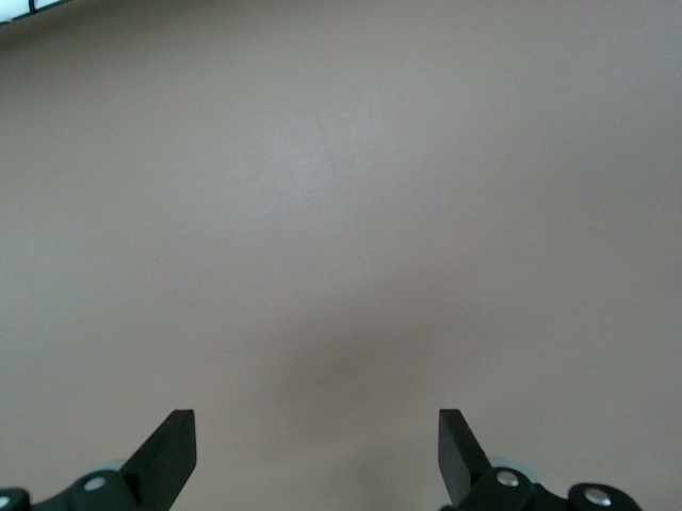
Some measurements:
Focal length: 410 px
Question: How much distance separates the camera from point 466,51? Roughly is fine. Don't use digits.
Answer: five hundred fifty-six millimetres

Question: Work out how far point 72,186 is from the camera's viewpoint. Roughly is fine. Don't use digits.
Answer: five hundred seventy-seven millimetres

Question: Need depth of point 607,310 from the camera. Roughly is fine. Don't use digits.
Answer: five hundred ninety-one millimetres

Question: How far is point 359,335 from where the picture was taken? Roughly is fine. Don't use digits.
Answer: six hundred seven millimetres

Question: Work out how far point 540,232 is from the camera's viewpoint. Roughly is fine. Don't use digits.
Answer: five hundred eighty-four millimetres

